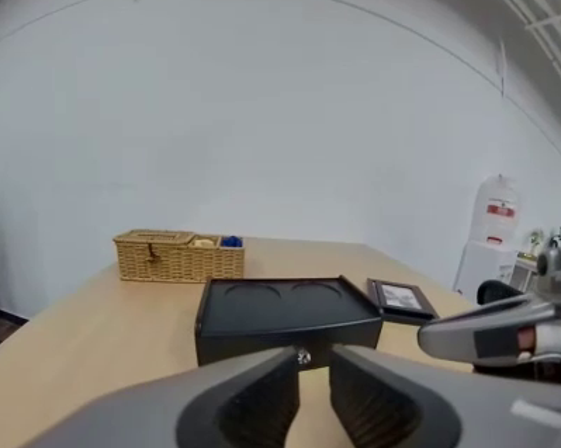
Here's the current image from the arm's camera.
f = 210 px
Check whether the distance from the camera to the point at (132, 344) is below 20 inches.
1: Yes
2: No
Answer: 1: Yes
camera-to-point at (115, 201) minus camera-to-point at (404, 302)?
1: 20 inches
2: 32 inches
3: 51 inches
4: 13 inches
Answer: 1: 20 inches
Estimate how far from the lens the point at (193, 169) is.
1: 76 inches
2: 18 inches
3: 37 inches
4: 9 inches
Answer: 3: 37 inches
From this vantage point, how far off is the point at (449, 247)?
1: 183 inches
2: 358 inches
3: 93 inches
4: 48 inches
Answer: 4: 48 inches
camera to the point at (312, 239) distance pls
1: 92 inches
2: 42 inches
3: 444 inches
4: 202 inches
Answer: 2: 42 inches
The point at (307, 402) — depth?
1: 15 inches
2: 7 inches
Answer: 2: 7 inches
